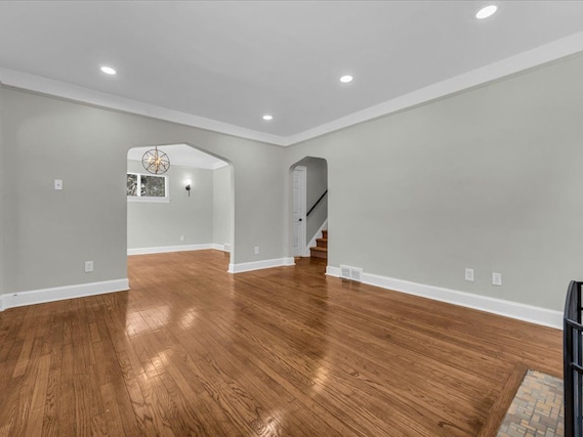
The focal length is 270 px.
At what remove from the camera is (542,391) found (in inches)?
61.2

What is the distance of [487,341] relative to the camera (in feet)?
7.22

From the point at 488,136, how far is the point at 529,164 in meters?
0.49

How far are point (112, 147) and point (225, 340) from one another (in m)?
3.05

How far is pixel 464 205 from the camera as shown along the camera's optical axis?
3036 mm

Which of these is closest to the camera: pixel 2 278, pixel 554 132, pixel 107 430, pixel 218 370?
pixel 107 430

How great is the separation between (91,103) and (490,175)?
15.9 ft

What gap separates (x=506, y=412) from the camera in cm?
140

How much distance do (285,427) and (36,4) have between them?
3.35 m

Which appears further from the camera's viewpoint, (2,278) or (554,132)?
(2,278)

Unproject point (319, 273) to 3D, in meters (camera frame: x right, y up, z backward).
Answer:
(0.50, -0.99, -4.73)

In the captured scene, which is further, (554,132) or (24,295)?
(24,295)

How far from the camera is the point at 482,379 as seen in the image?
1.69 metres

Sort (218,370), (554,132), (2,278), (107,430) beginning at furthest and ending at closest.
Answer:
(2,278)
(554,132)
(218,370)
(107,430)

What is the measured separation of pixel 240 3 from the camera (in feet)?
6.49

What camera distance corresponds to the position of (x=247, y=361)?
1.90 meters

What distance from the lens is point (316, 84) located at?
10.6 feet

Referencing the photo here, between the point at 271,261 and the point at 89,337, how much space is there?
330cm

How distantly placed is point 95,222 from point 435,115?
179 inches

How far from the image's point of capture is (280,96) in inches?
140

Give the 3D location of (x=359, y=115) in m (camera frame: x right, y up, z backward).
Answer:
(1.04, 1.58, -4.05)

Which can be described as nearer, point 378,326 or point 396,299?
point 378,326

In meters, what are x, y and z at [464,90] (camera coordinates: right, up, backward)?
(1.96, 1.45, -2.99)
